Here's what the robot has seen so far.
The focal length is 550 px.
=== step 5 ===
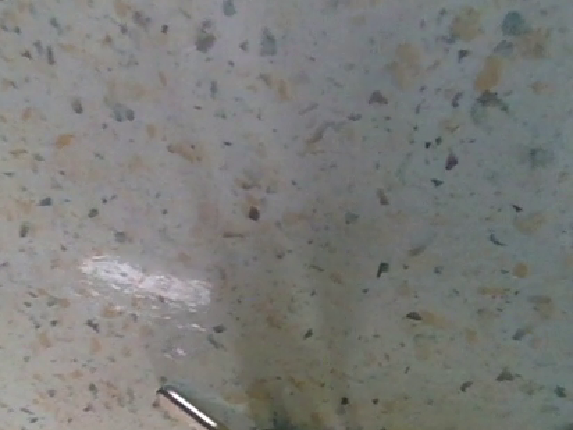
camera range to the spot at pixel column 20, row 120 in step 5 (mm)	95
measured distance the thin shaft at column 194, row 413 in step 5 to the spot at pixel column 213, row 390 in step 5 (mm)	7
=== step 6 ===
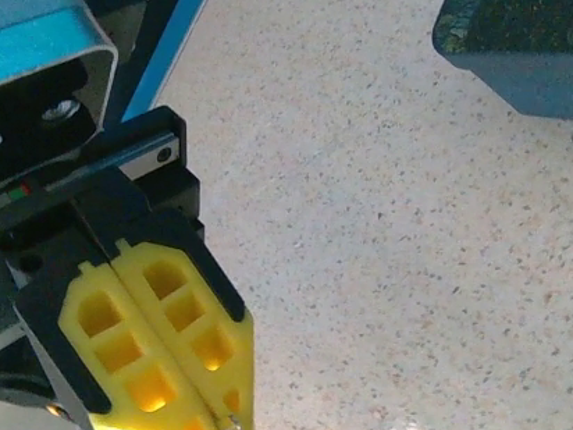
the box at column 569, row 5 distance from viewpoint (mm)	208
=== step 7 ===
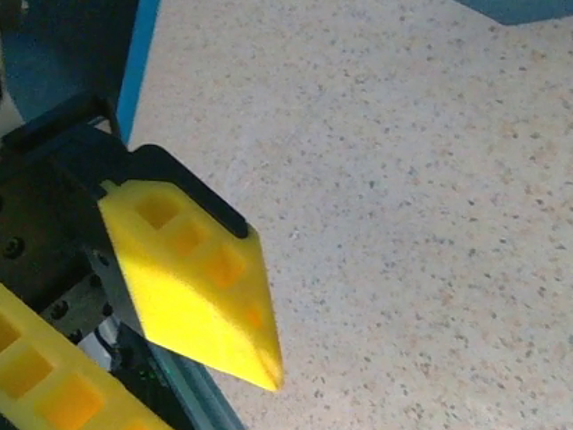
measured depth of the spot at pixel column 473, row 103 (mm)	251
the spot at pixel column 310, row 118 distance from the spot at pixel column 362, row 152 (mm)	55
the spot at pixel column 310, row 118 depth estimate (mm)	347
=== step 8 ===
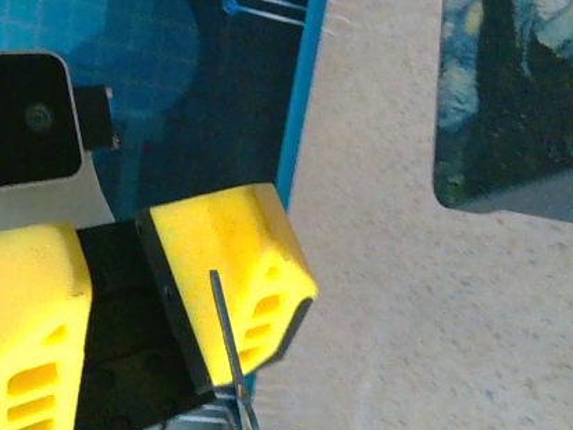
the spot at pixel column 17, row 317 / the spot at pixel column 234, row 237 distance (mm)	50
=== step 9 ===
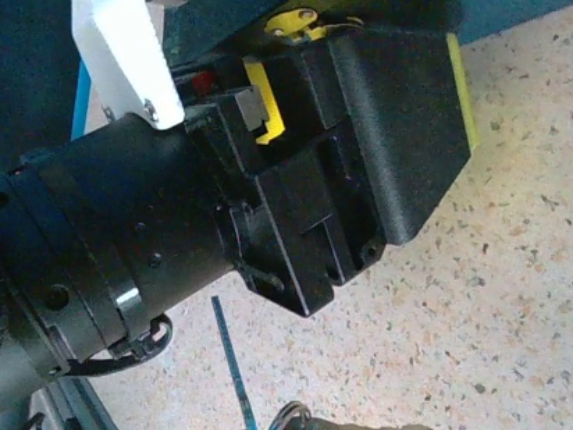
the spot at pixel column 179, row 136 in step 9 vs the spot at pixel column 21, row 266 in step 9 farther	spot at pixel column 179, row 136 in step 9
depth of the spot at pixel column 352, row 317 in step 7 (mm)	297
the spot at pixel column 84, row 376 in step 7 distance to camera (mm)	110
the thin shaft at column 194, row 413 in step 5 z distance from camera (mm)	100
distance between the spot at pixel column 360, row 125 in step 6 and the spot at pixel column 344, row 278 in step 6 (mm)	106
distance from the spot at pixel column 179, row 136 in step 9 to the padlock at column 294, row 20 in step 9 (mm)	50
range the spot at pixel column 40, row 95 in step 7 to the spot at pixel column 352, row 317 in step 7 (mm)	521
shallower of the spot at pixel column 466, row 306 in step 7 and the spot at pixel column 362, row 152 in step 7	spot at pixel column 466, row 306 in step 7
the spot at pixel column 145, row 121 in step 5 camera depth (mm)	89
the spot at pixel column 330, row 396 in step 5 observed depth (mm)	92
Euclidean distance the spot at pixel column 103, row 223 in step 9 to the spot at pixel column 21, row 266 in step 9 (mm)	22
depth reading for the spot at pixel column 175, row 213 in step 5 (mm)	91
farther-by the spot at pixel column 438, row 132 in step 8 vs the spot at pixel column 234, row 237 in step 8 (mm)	84
